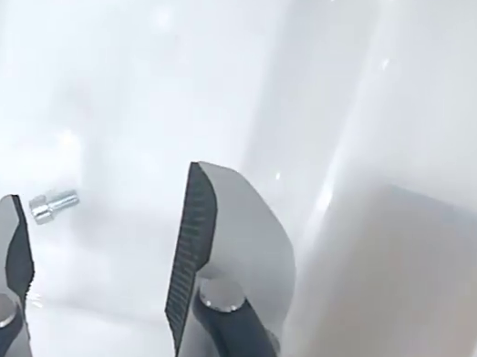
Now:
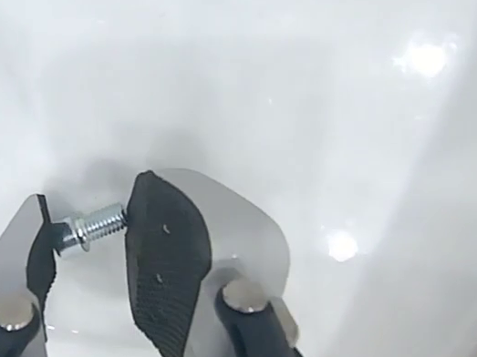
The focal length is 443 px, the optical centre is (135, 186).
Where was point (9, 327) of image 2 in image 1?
on the gripper
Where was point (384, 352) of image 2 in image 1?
hidden
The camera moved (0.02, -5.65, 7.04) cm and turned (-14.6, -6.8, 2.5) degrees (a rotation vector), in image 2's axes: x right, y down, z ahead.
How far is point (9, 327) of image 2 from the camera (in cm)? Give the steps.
Same point in image 1: it moves with the camera, so can't triangulate
Depth ≈ 8.3 cm
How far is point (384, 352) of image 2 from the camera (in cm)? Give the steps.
Same point in image 1: hidden, so can't triangulate
Depth ≈ 14.1 cm
